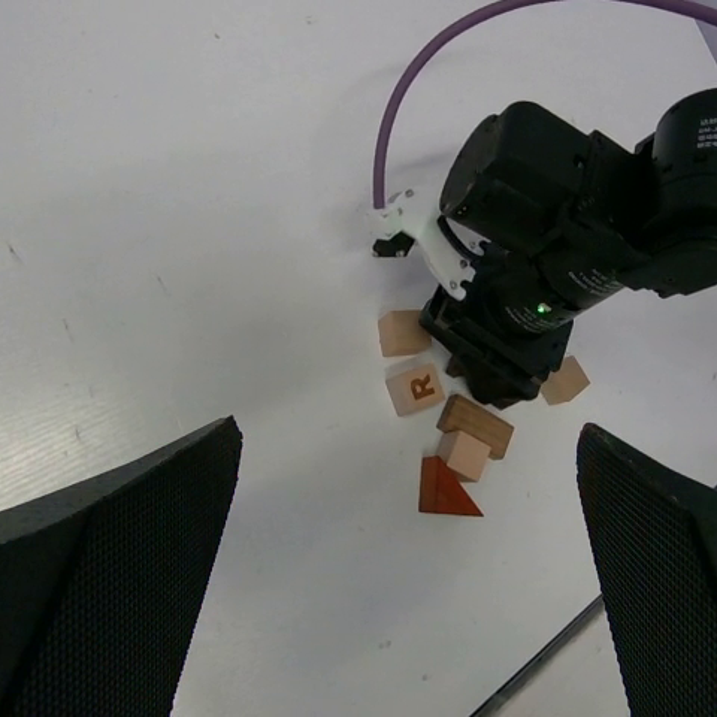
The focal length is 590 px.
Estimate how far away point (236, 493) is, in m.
0.393
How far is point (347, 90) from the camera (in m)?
0.493
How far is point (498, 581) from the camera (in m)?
0.464
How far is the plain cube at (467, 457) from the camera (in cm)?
44.6
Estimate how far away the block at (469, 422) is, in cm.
50.1
